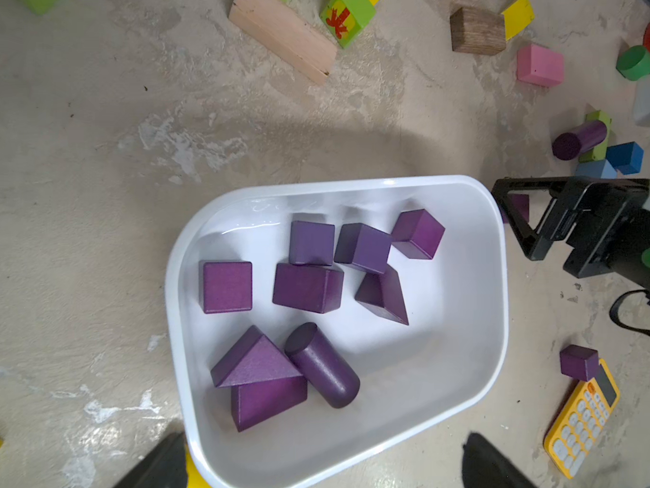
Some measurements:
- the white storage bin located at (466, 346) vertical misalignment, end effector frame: down 4.0 in
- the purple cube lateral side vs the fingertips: right
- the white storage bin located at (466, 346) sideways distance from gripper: right 5.0 in
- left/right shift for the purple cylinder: right 11.2 in
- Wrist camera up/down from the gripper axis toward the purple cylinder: up
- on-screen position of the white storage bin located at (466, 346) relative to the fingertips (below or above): above
